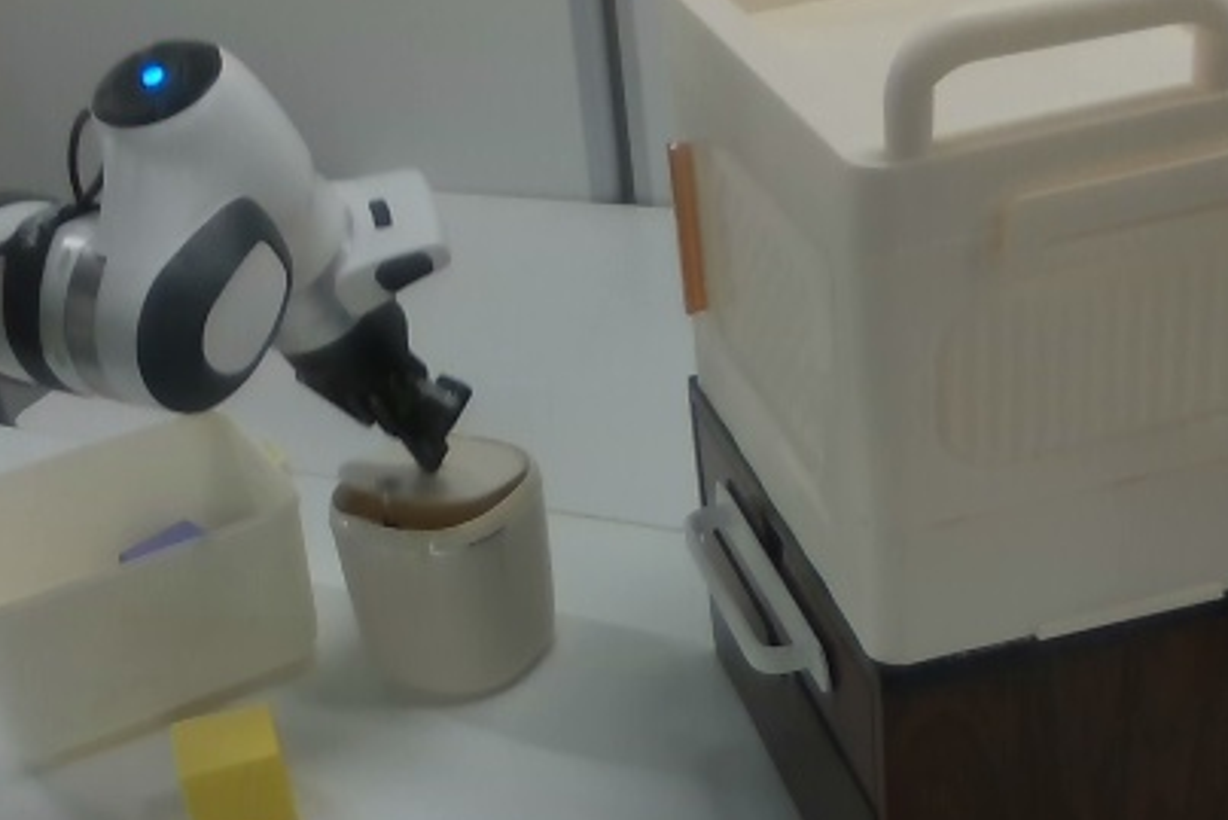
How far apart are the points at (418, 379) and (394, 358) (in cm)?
2.8
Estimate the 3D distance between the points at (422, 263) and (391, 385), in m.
0.104
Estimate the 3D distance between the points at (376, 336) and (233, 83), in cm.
19.2
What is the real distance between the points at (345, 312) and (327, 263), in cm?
3.6
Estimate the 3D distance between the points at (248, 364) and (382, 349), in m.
0.145
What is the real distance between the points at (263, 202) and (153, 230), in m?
0.067
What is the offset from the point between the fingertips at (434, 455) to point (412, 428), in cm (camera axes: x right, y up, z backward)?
-1.0, 1.2, 5.6
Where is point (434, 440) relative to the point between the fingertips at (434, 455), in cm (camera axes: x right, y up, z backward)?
0.4, 0.4, 6.2
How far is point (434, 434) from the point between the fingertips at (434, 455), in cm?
7.3
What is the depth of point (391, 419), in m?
1.145
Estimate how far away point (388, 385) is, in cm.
111.3
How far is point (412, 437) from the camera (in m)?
1.171
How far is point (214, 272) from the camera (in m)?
0.915
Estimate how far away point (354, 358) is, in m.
1.069
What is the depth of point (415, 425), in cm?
117.0
